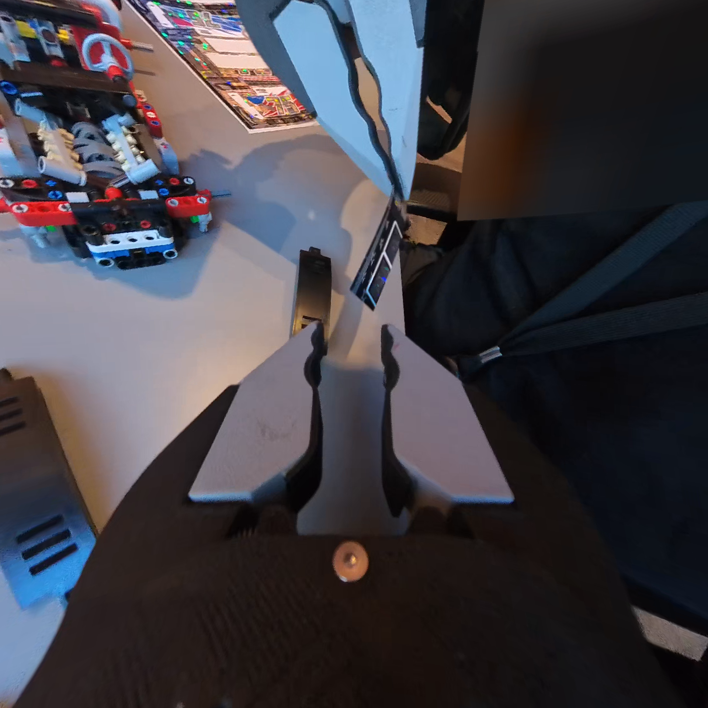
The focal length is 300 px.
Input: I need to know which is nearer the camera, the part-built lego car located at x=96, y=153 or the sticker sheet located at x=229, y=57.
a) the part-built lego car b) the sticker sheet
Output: a
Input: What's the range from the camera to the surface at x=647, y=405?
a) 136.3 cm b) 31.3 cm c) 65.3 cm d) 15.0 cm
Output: d
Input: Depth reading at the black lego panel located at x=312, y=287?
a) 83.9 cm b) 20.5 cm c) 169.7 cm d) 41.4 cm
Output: b
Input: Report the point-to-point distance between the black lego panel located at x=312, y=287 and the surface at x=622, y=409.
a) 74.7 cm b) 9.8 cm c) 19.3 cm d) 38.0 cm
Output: c
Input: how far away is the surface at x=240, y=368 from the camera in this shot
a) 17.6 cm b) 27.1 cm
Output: a
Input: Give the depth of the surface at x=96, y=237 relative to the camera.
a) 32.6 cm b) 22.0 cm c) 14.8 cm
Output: c
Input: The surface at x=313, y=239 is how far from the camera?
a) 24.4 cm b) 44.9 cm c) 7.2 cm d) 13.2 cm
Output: a
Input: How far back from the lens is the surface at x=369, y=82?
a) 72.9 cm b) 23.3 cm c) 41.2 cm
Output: c
